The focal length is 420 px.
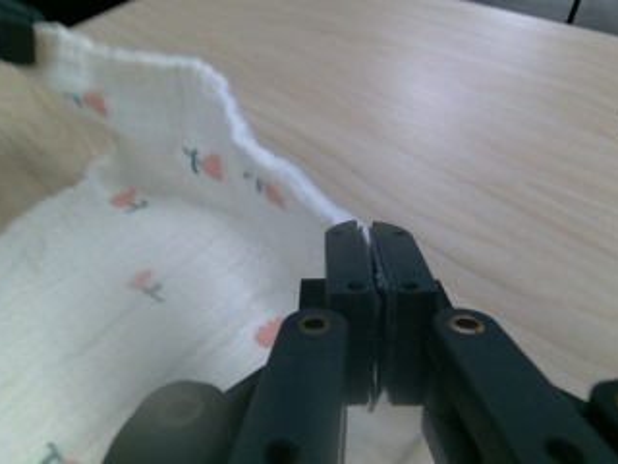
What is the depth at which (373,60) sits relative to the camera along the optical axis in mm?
339

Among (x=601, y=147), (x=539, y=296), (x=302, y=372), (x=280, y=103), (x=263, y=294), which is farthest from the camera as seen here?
(x=280, y=103)

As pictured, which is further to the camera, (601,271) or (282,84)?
(282,84)

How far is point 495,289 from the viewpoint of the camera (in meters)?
0.192

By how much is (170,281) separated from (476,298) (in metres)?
0.157

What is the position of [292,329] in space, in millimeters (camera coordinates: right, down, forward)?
(-3, 16, 68)

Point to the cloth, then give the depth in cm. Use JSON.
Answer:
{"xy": [114, 261], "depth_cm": 24.7}

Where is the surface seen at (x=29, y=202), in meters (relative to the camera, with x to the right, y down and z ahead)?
(-0.193, -0.021, 0.298)

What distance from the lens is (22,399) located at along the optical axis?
20.0 cm

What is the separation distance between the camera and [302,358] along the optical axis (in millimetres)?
61

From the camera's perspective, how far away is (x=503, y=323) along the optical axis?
18.1cm

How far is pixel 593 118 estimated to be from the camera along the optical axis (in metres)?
0.252

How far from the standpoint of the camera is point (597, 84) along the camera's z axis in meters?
0.272

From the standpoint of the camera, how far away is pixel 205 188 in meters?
0.247

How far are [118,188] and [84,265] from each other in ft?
0.208

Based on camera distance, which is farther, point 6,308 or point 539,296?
point 6,308

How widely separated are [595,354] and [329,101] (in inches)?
9.13
